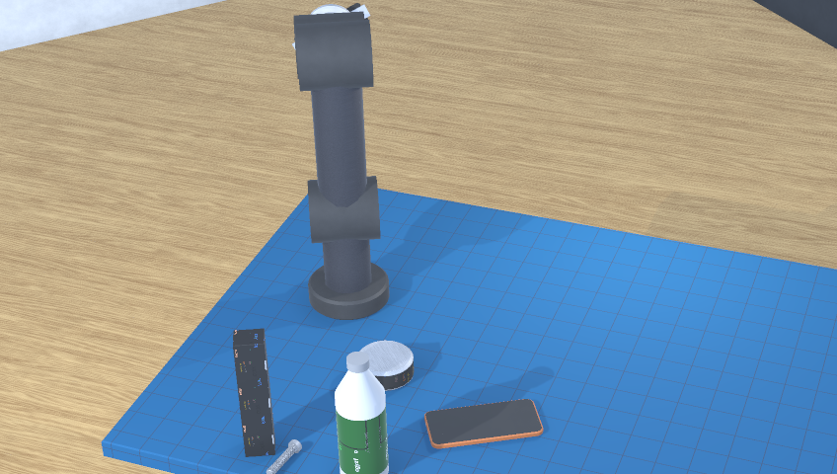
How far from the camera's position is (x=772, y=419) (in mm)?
2212

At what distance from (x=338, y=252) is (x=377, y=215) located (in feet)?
0.308

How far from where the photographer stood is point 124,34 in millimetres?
5266

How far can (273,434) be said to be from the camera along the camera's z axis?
7.123 ft

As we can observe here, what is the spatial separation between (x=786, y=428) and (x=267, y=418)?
28.64 inches

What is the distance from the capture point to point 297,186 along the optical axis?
4398mm

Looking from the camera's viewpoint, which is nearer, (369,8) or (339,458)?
(339,458)

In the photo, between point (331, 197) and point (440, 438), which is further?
point (331, 197)

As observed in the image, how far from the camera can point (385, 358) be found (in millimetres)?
2296

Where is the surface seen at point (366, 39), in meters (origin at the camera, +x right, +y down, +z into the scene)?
(-0.073, -0.277, 2.194)

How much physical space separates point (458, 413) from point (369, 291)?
0.302 metres

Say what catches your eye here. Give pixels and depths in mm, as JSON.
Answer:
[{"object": "phone", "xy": [483, 424], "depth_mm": 2207}, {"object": "box", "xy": [254, 392], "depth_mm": 2112}]

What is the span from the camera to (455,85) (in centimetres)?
488.8

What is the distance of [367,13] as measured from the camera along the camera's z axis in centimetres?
249.3

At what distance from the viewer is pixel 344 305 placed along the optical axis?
7.940ft

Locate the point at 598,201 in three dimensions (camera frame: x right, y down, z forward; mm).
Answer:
(496, -96, 4285)

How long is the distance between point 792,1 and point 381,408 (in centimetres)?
351.2
